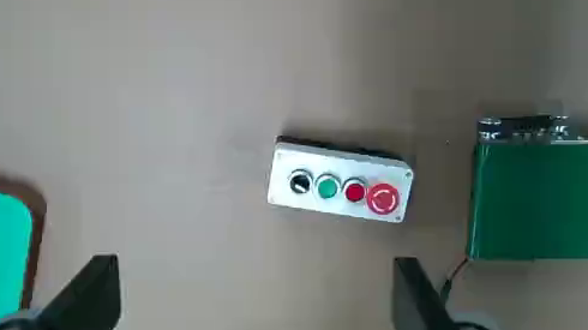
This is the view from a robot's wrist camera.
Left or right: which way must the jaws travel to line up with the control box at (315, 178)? right
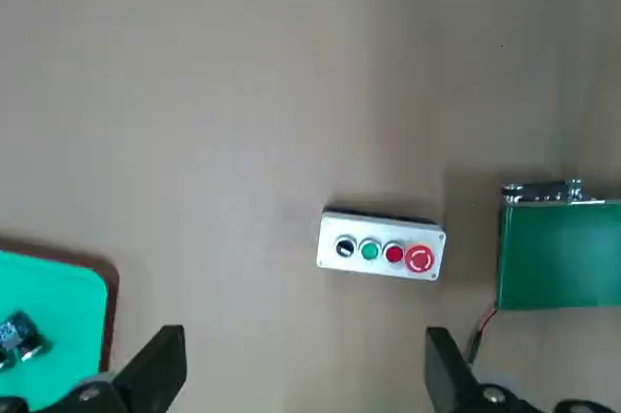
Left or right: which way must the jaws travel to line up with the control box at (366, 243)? right
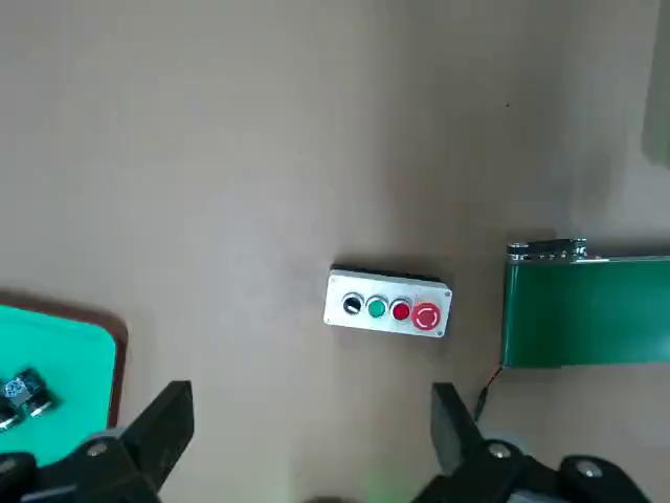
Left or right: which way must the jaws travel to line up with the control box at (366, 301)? right
